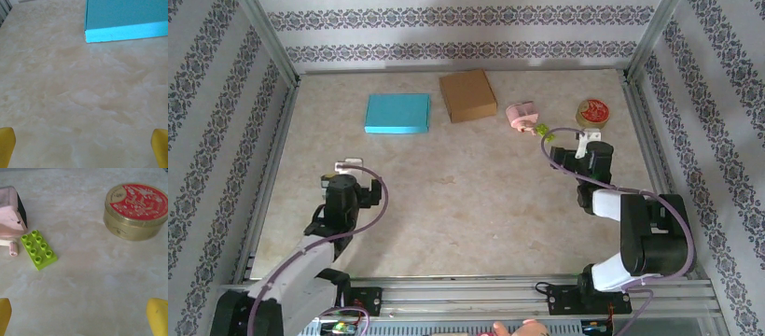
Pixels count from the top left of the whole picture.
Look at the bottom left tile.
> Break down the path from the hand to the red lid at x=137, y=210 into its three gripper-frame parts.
83 mm to the right, 42 mm up and 131 mm forward, gripper frame.
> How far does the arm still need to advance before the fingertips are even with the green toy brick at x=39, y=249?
I'd say 111 mm.
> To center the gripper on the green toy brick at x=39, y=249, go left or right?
Left, no doubt.
